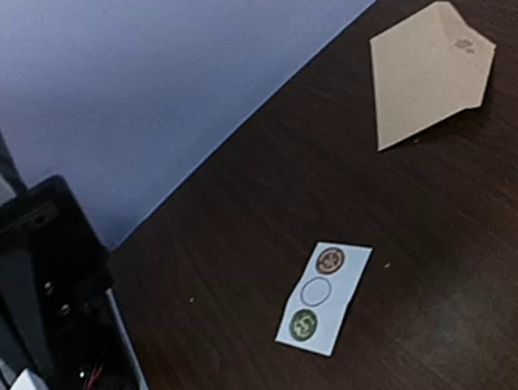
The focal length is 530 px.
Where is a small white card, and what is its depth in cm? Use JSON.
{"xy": [324, 291], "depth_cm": 51.3}
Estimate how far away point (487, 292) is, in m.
0.42
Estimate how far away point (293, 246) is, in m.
0.57
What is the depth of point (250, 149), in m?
0.72
